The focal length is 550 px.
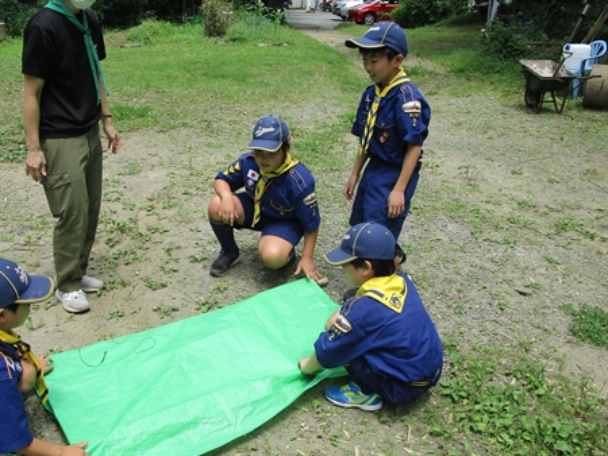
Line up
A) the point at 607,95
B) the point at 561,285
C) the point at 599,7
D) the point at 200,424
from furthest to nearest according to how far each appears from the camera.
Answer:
the point at 599,7, the point at 607,95, the point at 561,285, the point at 200,424

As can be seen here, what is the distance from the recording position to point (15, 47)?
598 inches

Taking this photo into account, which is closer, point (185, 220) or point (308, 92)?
point (185, 220)

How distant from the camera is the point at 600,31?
1343 cm

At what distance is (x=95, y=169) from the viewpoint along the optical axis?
10.8 feet

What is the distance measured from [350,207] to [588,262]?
1957mm

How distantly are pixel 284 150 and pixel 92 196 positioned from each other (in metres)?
1.22

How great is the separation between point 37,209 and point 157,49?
448 inches

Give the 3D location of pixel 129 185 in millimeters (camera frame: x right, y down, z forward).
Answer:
(-1717, -417, 5334)

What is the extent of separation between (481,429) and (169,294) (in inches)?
78.7

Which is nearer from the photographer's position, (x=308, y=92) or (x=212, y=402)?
(x=212, y=402)

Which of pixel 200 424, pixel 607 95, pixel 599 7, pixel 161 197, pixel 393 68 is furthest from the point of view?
pixel 599 7

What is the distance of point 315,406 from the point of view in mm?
2621

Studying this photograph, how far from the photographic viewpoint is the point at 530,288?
157 inches

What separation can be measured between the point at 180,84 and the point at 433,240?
695 cm

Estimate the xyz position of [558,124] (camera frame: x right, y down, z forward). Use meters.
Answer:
(3.79, -1.54, 8.68)

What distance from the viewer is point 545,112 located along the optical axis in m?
9.43

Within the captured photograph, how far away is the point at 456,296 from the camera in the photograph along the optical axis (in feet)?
12.5

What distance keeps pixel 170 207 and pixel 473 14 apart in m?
21.7

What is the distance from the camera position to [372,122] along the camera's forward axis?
11.0 ft

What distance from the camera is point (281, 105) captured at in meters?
8.91

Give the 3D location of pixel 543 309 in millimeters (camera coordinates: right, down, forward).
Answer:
(1566, 540, 3749)
